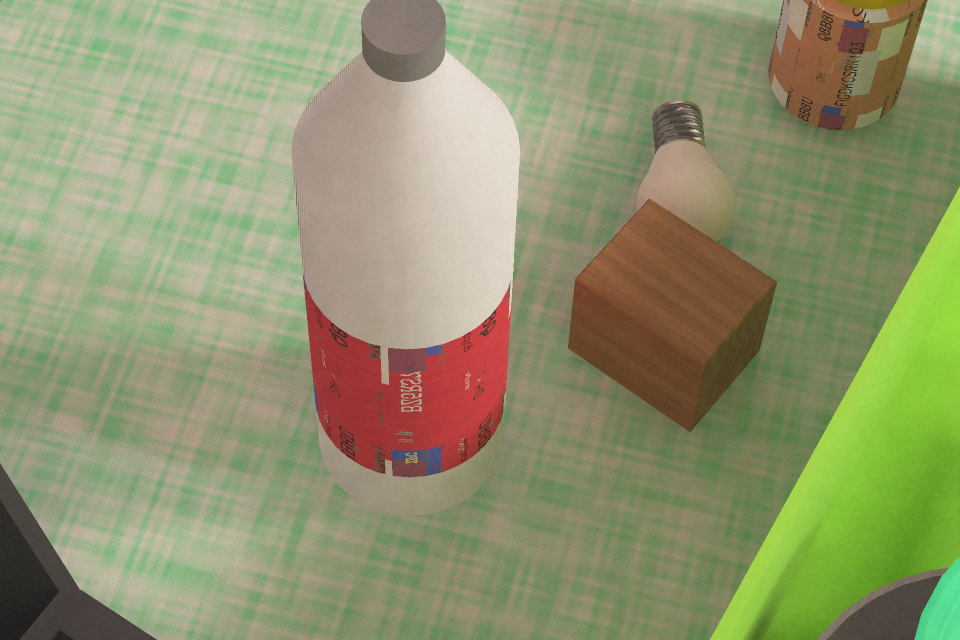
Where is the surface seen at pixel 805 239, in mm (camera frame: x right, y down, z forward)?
(164, -41, 1099)

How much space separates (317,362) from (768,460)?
0.232 metres

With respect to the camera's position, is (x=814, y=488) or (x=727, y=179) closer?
(x=814, y=488)

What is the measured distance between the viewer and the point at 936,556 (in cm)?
100.5

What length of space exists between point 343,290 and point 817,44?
334 millimetres

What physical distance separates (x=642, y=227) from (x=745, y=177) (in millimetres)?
117

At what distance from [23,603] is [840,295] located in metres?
0.423

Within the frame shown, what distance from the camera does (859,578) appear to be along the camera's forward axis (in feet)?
3.278

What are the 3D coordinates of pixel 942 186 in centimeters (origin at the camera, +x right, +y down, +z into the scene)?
(23.7, -6.8, 111.7)

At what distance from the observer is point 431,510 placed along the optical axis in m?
1.014

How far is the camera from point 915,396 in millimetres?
1049

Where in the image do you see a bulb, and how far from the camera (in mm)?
(686,171), 1060 mm

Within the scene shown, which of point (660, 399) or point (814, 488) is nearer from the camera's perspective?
point (814, 488)

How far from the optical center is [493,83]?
1145mm

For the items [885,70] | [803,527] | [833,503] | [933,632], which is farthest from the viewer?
[885,70]

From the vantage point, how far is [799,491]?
0.835 metres

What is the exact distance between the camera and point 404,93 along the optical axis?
2.566 ft

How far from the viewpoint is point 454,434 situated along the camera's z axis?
0.957 meters
